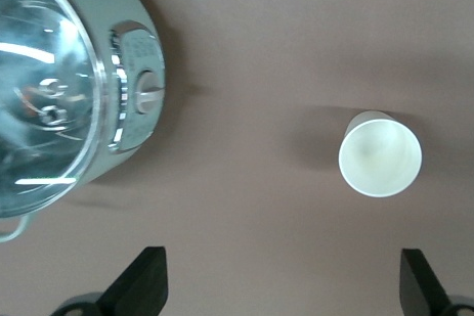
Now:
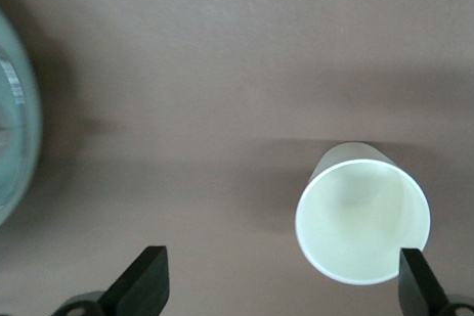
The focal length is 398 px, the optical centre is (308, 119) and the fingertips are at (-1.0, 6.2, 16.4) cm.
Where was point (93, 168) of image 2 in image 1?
[192, 118]
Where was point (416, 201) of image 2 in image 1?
[413, 151]
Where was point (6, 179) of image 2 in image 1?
[152, 121]
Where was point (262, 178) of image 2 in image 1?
[310, 132]
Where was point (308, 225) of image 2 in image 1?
[345, 164]
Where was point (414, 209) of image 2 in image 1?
[411, 156]
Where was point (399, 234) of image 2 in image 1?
[400, 172]
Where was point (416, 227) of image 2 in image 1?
[411, 167]
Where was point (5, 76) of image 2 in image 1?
[158, 55]
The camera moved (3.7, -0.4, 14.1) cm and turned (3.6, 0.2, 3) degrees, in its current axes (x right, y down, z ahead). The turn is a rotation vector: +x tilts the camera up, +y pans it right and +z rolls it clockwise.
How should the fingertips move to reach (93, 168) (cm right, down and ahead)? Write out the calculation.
Match in image 1: (192, 118)
Lens distortion: small
Corrected for the turn = (192, 118) rotated by (-3.6, -0.2, -3) degrees = (191, 149)
Disparity in x = 191 − 93 = 98 px
Pixels from centre = 191 − 308 = -117 px
Depth = (focal length × move right − pixels from centre × move ahead) / disparity = (398 × 3.7 − (-117) × 14.1) / 98 = (1472.6 − (-1649.7)) / 98 = 3122.3 / 98 = 31.9 cm
Right of the camera = (x − centre x) × depth / focal length = (93 − 308) × 31.9 / 398 = -17.2 cm
Down from the camera = (y − centre y) × depth / focal length = (168 − 119) × 31.9 / 398 = 3.9 cm
Offset = (right, down, depth) − fingertips = (-17.2, 3.9, 31.9) − (-1.0, 6.2, 16.4) = (-16.2, -2.3, 15.5) cm
Is that point where the fingertips would close? no
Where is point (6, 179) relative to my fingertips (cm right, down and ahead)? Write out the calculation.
Match in image 1: (152, 121)
Lens distortion: small
Corrected for the turn = (152, 121) rotated by (-3.6, -0.2, -3) degrees = (151, 154)
Disparity in x = 151 − 6 = 145 px
Pixels from centre = 151 − 308 = -157 px
Depth = (focal length × move right − pixels from centre × move ahead) / disparity = (398 × 3.7 − (-157) × 14.1) / 145 = (1472.6 − (-2213.7)) / 145 = 3686.3 / 145 = 25.4 cm
Right of the camera ≈ -19.5 cm
Down from the camera ≈ 3.9 cm
Offset = (right, down, depth) − fingertips = (-19.5, 3.9, 25.4) − (-1.0, 6.2, 16.4) = (-18.5, -2.3, 9.0) cm
Is that point where the fingertips would close? no
